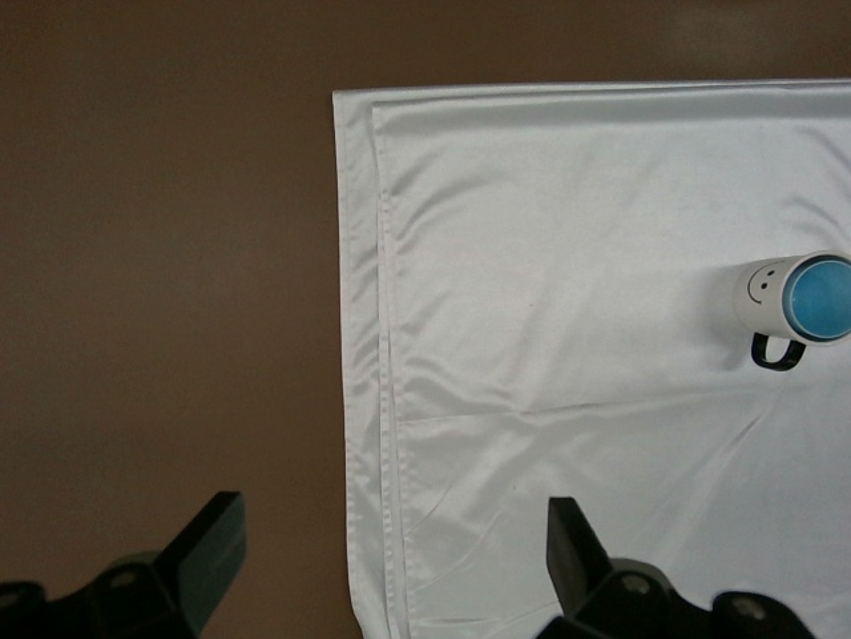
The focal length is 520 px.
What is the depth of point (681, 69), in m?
0.57
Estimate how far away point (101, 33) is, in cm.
56.4
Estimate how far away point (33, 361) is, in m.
0.59
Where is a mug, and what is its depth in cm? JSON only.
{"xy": [793, 298], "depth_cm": 50.0}
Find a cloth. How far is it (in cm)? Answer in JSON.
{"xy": [548, 242], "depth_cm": 58.2}
